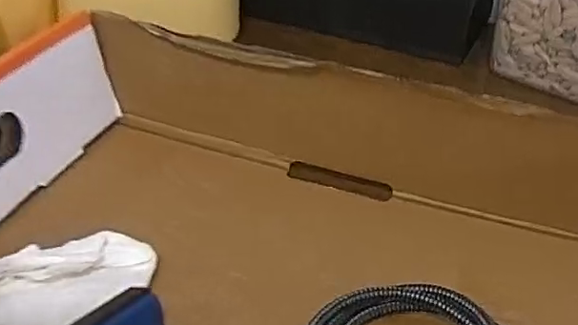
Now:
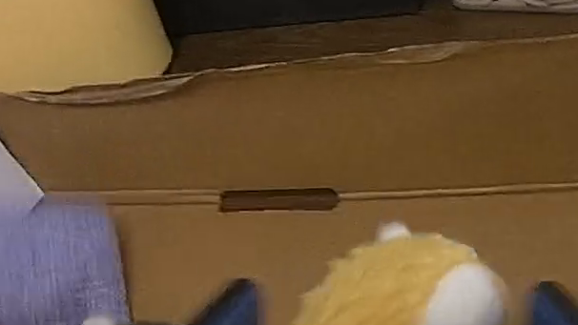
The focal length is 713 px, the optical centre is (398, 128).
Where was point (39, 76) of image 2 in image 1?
[131, 10]
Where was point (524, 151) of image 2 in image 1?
[549, 201]
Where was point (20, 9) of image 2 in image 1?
out of view
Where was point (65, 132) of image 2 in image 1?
[170, 70]
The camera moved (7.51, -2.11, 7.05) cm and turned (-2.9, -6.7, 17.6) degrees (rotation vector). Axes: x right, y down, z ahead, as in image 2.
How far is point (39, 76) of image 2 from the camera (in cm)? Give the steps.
Same point in image 1: (131, 10)
Lens distortion: too large to triangulate
Depth ≈ 39.8 cm
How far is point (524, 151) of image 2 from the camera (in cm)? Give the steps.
Same point in image 1: (549, 201)
Lens distortion: small
Without the rotation = (549, 201) rotated by (2.9, 6.7, -17.6) degrees = (647, 104)
Disparity in x = 647 − 524 = 123 px
Pixels from centre = 647 − 398 = 249 px
Depth = (focal length × move right − pixels from centre × move ahead) ÷ disparity = (713 × 7.51 − 249 × 7.05) ÷ 123 = (5354.63 − 1755.45) ÷ 123 = 3599.18 ÷ 123 = 29.3 cm
